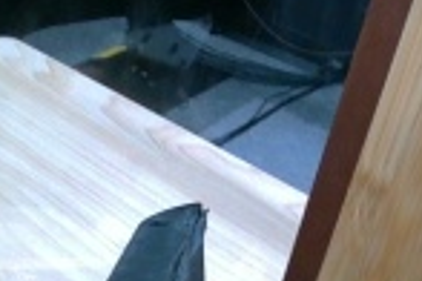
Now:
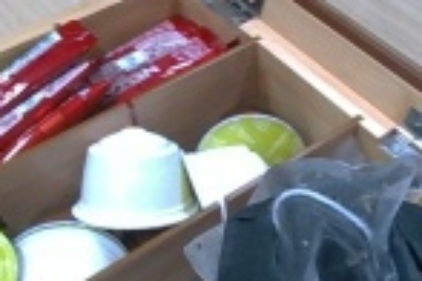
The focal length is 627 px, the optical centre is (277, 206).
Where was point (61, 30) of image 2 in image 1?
out of view
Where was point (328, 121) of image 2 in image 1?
out of view
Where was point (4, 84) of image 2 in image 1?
out of view
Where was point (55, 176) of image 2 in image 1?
out of view
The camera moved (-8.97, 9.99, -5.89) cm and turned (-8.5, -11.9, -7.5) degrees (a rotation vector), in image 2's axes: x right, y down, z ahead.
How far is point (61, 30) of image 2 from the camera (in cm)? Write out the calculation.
Same point in image 1: out of view, so can't triangulate
Depth: about 29.6 cm
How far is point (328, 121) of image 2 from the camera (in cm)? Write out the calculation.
Same point in image 1: out of view, so can't triangulate
Depth: about 27.4 cm
